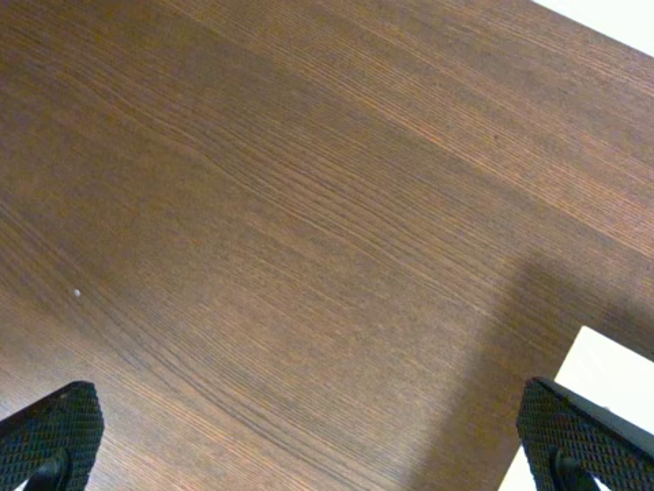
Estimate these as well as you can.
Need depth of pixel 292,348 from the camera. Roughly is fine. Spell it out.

thirty-five centimetres

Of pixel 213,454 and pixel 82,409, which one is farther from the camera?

pixel 213,454

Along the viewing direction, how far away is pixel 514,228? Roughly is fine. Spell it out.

thirty-five centimetres

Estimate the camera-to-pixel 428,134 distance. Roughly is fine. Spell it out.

thirty-six centimetres

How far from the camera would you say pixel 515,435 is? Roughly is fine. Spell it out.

thirty-three centimetres

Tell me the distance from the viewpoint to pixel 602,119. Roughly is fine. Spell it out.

thirty-six centimetres

